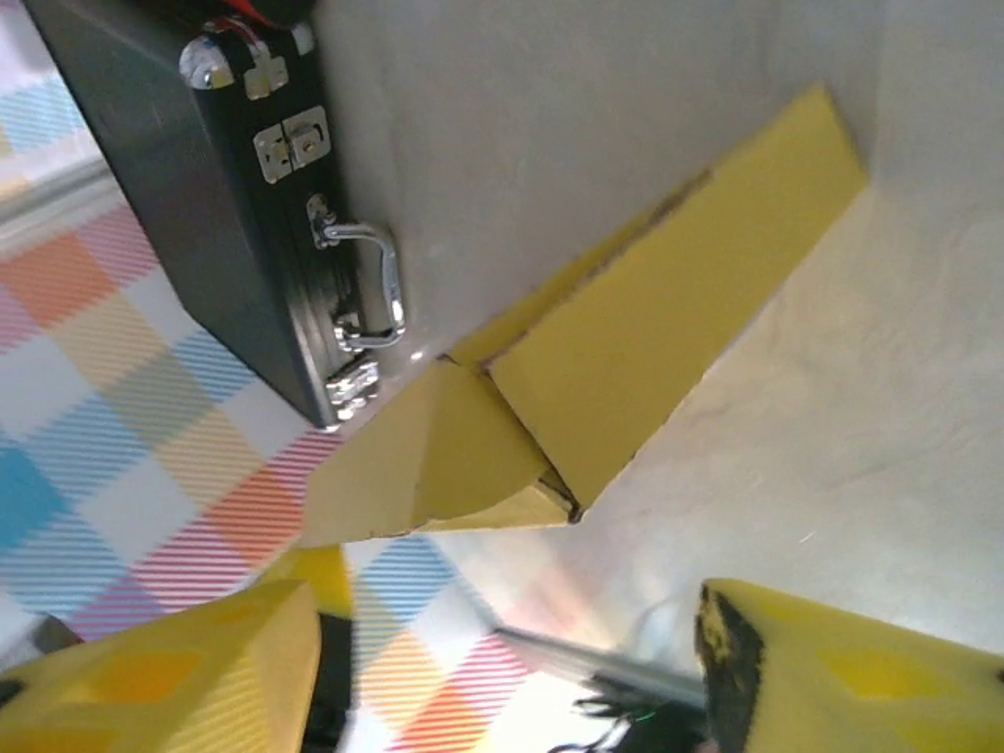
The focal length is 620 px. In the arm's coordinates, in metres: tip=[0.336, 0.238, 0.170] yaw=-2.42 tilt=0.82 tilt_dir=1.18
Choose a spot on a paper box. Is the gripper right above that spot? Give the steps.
Paper box: at (513, 430)
Where the gripper would land: (708, 399)
Gap right in the image: about -0.018 m
Gap up in the image: about 0.008 m (measured parallel to the ground, though from here the point appears below the landing spot)
Image right, in the arm's axes = (cos(yaw), sin(yaw)) = (cos(-2.42), sin(-2.42)) = (-0.751, -0.661)
Image up, in the arm's axes = (-sin(yaw), cos(yaw)) = (0.661, -0.751)
Move = gap right * image right + gap up * image up = -0.018 * (-0.751, -0.661) + 0.008 * (0.661, -0.751) = (0.019, 0.006) m
Target = tip + move = (0.336, 0.238) + (0.019, 0.006) = (0.355, 0.244) m
Distance to move = sqrt(0.019^2 + 0.006^2) = 0.01992 m
Lined up (within 0.02 m)? 0.01992 < 0.02, so yes
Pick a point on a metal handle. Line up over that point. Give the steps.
Metal handle: at (330, 234)
Where the gripper would land: (708, 399)
Gap right in the image: about -0.248 m
Gap up in the image: about -0.094 m (measured parallel to the ground, though from here the point appears above the landing spot)
Image right, in the arm's axes = (cos(yaw), sin(yaw)) = (cos(-2.42), sin(-2.42)) = (-0.751, -0.661)
Image up, in the arm's axes = (-sin(yaw), cos(yaw)) = (0.661, -0.751)
Move = gap right * image right + gap up * image up = -0.248 * (-0.751, -0.661) + (-0.094) * (0.661, -0.751) = (0.124, 0.235) m
Target = tip + move = (0.336, 0.238) + (0.124, 0.235) = (0.460, 0.473) m
Distance to move = sqrt(0.124^2 + 0.235^2) = 0.266 m
Lined up before moving (within 0.02 m)? 0.266 >= 0.02, so no
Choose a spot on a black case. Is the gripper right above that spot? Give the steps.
Black case: at (200, 101)
Where the gripper would land: (708, 399)
Gap right in the image: about -0.257 m
Gap up in the image: about -0.011 m (measured parallel to the ground, though from here the point appears above the landing spot)
Image right, in the arm's axes = (cos(yaw), sin(yaw)) = (cos(-2.42), sin(-2.42)) = (-0.751, -0.661)
Image up, in the arm's axes = (-sin(yaw), cos(yaw)) = (0.661, -0.751)
Move = gap right * image right + gap up * image up = -0.257 * (-0.751, -0.661) + (-0.011) * (0.661, -0.751) = (0.186, 0.178) m
Target = tip + move = (0.336, 0.238) + (0.186, 0.178) = (0.522, 0.416) m
Distance to move = sqrt(0.186^2 + 0.178^2) = 0.257 m
Lined up (within 0.02 m)? 0.257 >= 0.02, so no
